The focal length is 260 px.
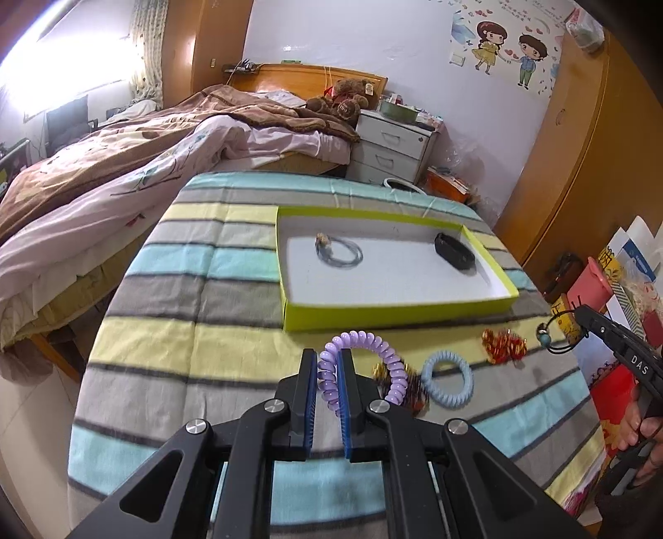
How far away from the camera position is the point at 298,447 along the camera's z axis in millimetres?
62

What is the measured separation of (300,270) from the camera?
25.6cm

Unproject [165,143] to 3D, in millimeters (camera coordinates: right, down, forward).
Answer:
(-580, -520, 655)

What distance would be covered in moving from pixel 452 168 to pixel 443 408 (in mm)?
1636

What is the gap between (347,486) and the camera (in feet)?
0.421

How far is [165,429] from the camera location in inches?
4.92

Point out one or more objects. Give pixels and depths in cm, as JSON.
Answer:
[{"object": "purple coil", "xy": [365, 365], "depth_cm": 19.7}]

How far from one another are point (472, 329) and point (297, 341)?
0.188m

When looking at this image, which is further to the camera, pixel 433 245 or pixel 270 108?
pixel 270 108

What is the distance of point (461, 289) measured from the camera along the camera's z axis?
28.6cm

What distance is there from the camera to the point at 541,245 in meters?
0.752

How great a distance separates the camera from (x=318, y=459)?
140mm

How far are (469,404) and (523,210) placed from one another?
1300mm

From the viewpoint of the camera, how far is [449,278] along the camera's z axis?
0.972 ft

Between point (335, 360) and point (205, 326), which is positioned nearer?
point (335, 360)

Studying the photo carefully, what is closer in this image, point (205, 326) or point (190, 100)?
point (205, 326)

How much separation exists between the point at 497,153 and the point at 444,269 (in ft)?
5.164

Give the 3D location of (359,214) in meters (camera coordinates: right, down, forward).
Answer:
(0.038, -0.095, 0.311)
